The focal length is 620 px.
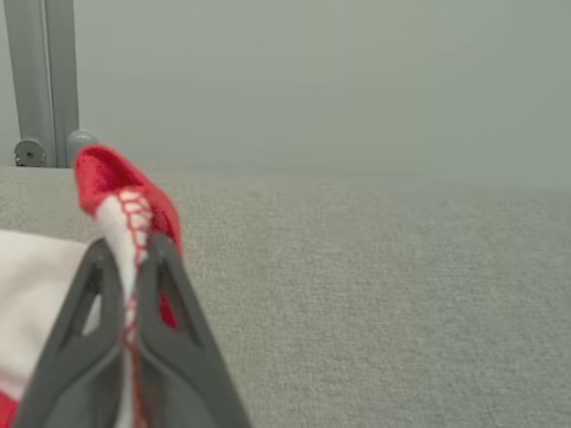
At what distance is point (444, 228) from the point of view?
15.16 inches

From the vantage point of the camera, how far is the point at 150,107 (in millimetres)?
679

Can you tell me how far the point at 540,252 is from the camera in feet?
1.247

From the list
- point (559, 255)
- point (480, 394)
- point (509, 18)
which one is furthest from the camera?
point (509, 18)

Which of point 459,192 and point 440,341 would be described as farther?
point 459,192

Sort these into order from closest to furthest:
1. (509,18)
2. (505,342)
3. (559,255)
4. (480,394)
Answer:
(480,394), (505,342), (559,255), (509,18)

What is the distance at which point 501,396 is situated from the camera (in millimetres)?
279

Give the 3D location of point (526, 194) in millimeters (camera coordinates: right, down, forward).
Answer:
(147, -13, 447)

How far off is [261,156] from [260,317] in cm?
45.5

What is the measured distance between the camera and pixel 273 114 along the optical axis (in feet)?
2.303

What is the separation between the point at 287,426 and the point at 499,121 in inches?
22.47

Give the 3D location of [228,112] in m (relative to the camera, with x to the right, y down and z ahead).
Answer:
(-0.063, -0.112, 0.693)

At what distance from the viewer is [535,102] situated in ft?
2.401

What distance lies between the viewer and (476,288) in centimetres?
33.8

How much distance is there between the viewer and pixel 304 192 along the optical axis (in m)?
0.398

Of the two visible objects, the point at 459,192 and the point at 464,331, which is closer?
the point at 464,331

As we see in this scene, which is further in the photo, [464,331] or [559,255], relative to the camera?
[559,255]

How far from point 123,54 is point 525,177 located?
1.532ft

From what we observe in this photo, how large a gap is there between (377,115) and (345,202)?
344mm

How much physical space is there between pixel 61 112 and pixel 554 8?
0.504m

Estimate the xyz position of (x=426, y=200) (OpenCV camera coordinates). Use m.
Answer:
(0.082, -0.008, 0.413)

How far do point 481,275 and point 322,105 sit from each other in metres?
0.389

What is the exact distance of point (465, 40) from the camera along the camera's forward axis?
0.682m
